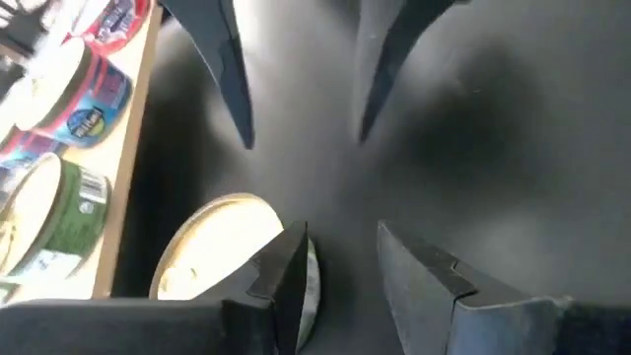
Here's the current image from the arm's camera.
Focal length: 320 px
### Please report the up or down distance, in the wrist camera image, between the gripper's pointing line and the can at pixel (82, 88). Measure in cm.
4.0 up

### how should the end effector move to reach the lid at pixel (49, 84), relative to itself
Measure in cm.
21.8 to the left, then 4.2 up, then 15.8 forward

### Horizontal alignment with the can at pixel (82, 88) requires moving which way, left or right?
left

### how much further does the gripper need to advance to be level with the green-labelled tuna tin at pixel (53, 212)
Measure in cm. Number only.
6.9

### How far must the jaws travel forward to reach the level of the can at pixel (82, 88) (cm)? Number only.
14.5

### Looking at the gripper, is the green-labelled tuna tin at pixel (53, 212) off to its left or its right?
left

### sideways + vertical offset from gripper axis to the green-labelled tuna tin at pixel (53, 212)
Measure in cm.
16.4 to the left, then 2.5 down

